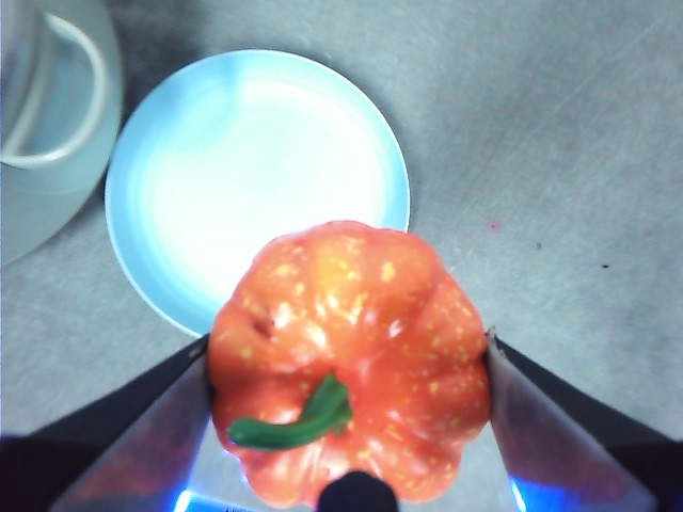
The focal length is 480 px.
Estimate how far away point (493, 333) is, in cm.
35.8
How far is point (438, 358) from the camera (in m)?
0.116
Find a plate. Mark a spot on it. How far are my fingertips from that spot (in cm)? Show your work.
Where the fingertips would meet: pixel (349, 347), depth: about 13.4 cm
Plate: pixel (254, 146), depth: about 34.6 cm
Ahead = object depth - fingertip depth = 34.6 - 13.4 = 21.2 cm
Right of the fingertips: about -6.9 cm
Down from the fingertips: about -10.3 cm
Straight-line distance = sqrt(ahead^2 + right^2 + down^2) = sqrt(21.2^2 + (-6.9)^2 + (-10.3)^2) = 24.6 cm
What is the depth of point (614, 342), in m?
0.364
